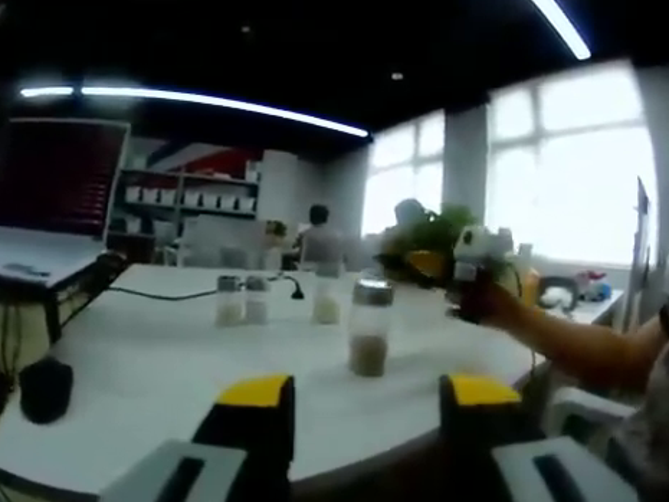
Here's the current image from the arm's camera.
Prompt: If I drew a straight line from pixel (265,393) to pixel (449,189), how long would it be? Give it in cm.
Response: about 346.0 cm

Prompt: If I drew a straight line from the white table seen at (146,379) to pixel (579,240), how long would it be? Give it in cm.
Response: about 273.6 cm

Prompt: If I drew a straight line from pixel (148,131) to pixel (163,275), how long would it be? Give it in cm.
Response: about 493.1 cm

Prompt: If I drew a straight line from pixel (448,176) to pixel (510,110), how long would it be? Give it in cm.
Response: about 107.3 cm

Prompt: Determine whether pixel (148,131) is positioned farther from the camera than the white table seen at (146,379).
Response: yes

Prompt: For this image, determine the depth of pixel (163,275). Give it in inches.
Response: about 37.4 in

